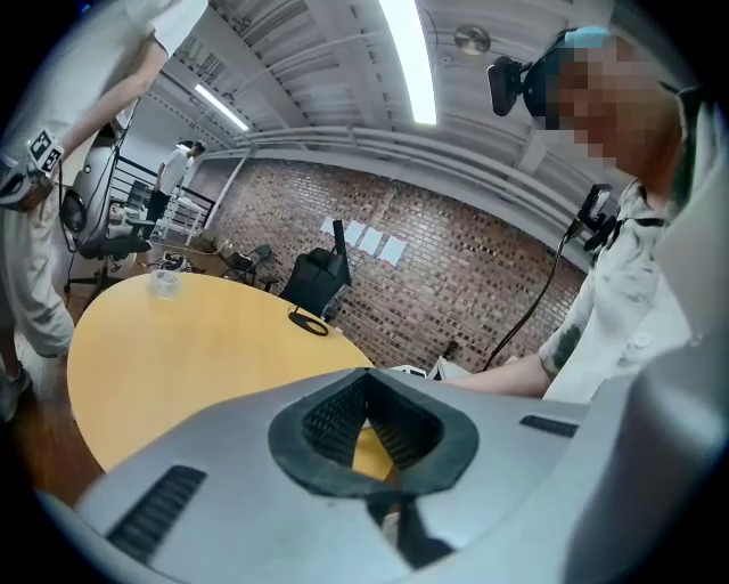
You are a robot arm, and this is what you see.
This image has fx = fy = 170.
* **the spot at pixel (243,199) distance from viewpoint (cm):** 287
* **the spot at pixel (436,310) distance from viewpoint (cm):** 167
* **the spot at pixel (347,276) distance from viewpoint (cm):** 83
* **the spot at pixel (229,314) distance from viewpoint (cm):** 52
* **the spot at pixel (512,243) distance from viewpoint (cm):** 148
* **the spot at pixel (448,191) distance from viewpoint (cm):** 174
